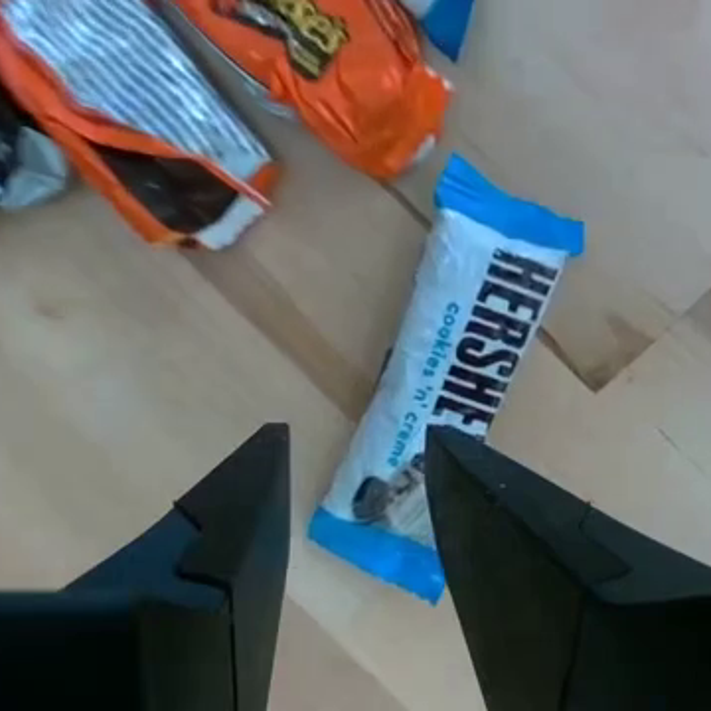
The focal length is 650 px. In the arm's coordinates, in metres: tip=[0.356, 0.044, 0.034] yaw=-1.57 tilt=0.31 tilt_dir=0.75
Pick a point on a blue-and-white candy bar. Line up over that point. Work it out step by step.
Blue-and-white candy bar: pixel (457, 395)
Spot straight below the gripper: (395, 421)
Error right in the picture ≈ 0.013 m
Error up in the picture ≈ 0.006 m
Picture right, in the arm's axes = (cos(yaw), sin(yaw)) = (cos(-1.57), sin(-1.57)) = (0.001, -1.000)
Picture up, in the arm's axes = (-sin(yaw), cos(yaw)) = (1.000, 0.001)
Move = error right · picture right + error up · picture up = 0.013 · (0.001, -1.000) + 0.006 · (1.000, 0.001) = (0.006, -0.013) m
Goal = tip + move = (0.356, 0.044) + (0.006, -0.013) = (0.362, 0.031) m
Length of the move = √(0.006² + (-0.013)²) = 0.014 m
Lined up before the move (within 0.02 m)? 0.014 < 0.02, so yes
